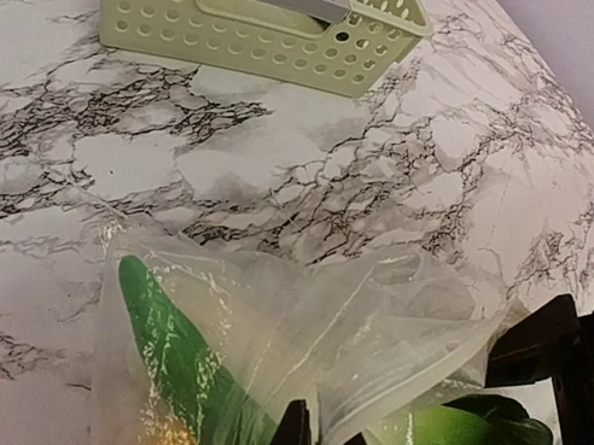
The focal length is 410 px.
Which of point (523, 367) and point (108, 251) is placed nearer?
point (523, 367)

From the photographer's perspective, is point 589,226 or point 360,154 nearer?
point 360,154

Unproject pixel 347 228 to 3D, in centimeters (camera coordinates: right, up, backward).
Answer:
(3.0, -0.4, -24.3)

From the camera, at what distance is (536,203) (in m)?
0.34

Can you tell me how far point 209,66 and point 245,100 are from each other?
3.5 cm

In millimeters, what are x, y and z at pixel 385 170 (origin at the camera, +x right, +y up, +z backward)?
(61, 36, -276)

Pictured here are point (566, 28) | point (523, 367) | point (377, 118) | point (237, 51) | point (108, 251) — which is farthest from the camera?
point (566, 28)

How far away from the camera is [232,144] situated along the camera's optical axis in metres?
0.24

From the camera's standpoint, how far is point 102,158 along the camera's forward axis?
19.9 centimetres

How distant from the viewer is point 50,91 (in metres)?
0.20

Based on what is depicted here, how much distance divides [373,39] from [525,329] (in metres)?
0.19

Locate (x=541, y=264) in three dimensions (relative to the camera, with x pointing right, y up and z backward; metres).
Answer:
(0.211, -0.039, -0.309)

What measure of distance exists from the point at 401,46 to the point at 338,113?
0.07 meters

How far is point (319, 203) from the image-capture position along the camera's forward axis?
242mm

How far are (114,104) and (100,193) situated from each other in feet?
0.19

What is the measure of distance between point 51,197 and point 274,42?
0.16 m

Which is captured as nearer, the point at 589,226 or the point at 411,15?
the point at 411,15

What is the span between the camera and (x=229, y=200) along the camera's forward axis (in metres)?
0.22

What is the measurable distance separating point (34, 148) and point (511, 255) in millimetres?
339

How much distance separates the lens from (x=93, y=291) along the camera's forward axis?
17.1cm

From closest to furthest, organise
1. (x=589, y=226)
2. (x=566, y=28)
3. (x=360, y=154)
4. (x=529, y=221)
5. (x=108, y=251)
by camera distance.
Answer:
(x=108, y=251), (x=360, y=154), (x=529, y=221), (x=589, y=226), (x=566, y=28)

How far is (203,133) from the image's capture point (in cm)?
23.1

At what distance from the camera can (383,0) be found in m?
0.28
